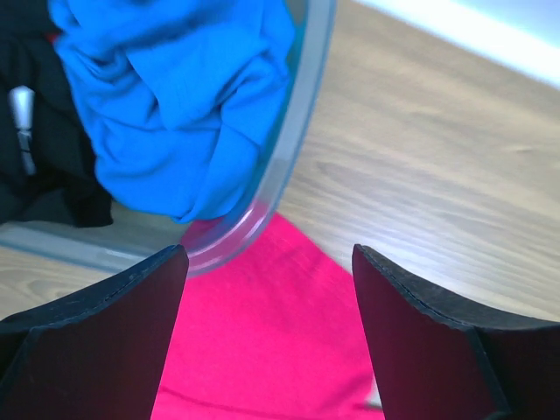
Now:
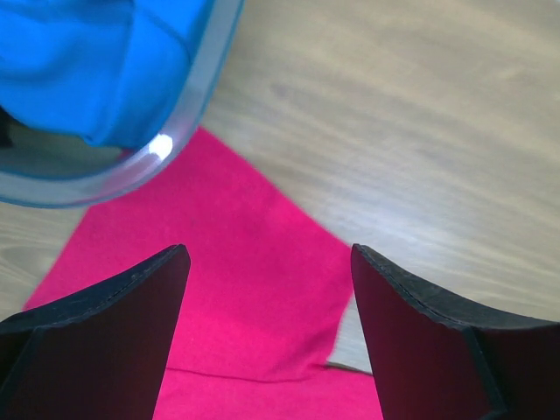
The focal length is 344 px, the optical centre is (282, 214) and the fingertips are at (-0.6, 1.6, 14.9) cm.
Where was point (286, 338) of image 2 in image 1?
[329, 379]
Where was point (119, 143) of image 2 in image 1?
[203, 218]
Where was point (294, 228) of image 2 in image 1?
[336, 284]
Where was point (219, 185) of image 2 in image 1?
[272, 247]
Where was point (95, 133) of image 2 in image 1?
[185, 212]
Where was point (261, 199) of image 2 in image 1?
[307, 259]
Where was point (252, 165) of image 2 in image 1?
[300, 230]
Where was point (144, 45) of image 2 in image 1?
[228, 147]
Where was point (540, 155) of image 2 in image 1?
[548, 216]
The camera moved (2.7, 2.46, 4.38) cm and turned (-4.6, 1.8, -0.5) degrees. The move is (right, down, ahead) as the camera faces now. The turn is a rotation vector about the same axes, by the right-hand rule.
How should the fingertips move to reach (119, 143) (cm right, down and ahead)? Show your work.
In image 1: (203, 218)
Lens distortion: small
Corrected for the turn = (203, 218) rotated by (4.6, -1.8, 0.5) degrees = (191, 190)
Disparity in x = 191 - 119 = 72 px
Pixels from centre = 191 - 282 = -91 px
Depth = (focal length * move right - pixels from centre * move ahead) / disparity = (344 * 2.7 - (-91) * 4.38) / 72 = (928.8 - (-398.58)) / 72 = 1327.38 / 72 = 18.4 cm
Right of the camera ≈ -8.9 cm
Down from the camera ≈ -3.9 cm
Offset = (right, down, depth) - fingertips = (-8.9, -3.9, 18.4) - (-0.6, 1.6, 14.9) = (-8.3, -5.5, 3.5) cm
Would closing now pinch that exact spot? no
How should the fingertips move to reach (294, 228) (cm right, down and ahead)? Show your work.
In image 1: (336, 284)
Lens distortion: small
Corrected for the turn = (336, 284) rotated by (4.6, -1.8, 0.5) degrees = (324, 256)
Disparity in x = 324 - 294 = 30 px
Pixels from centre = 324 - 282 = 42 px
Depth = (focal length * move right - pixels from centre * move ahead) / disparity = (344 * 2.7 - 42 * 4.38) / 30 = (928.8 - 183.96) / 30 = 744.84 / 30 = 24.8 cm
Right of the camera = (x - centre x) * depth / focal length = (294 - 282) * 24.8 / 344 = 0.9 cm
Down from the camera = (y - centre y) * depth / focal length = (228 - 214) * 24.8 / 344 = 1.0 cm
Offset = (right, down, depth) - fingertips = (0.9, 1.0, 24.8) - (-0.6, 1.6, 14.9) = (1.5, -0.6, 9.9) cm
Would closing now pinch that exact spot? no
